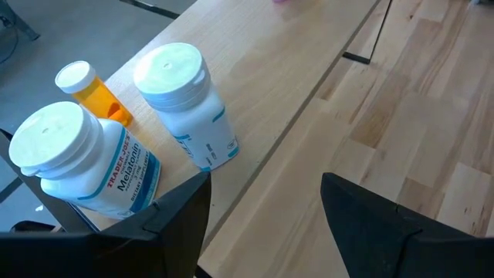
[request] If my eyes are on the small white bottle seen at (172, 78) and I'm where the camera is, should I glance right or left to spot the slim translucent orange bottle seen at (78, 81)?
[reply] left
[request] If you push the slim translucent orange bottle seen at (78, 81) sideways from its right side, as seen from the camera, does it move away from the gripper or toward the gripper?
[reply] away from the gripper
